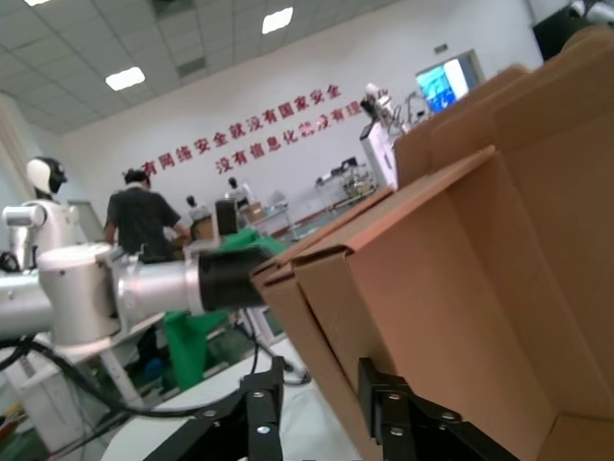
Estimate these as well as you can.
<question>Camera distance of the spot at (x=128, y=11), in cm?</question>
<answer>Close to 441.2 centimeters.</answer>
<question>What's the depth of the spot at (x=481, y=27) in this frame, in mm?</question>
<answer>Depth: 6522 millimeters.</answer>
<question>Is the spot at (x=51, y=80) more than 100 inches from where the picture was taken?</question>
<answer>Yep.</answer>
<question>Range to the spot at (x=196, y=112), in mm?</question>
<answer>That's 6459 millimeters.</answer>
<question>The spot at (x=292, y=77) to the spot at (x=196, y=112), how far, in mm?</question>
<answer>Straight line: 1724 millimeters.</answer>
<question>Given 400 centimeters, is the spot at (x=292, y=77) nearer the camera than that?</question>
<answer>Nope.</answer>
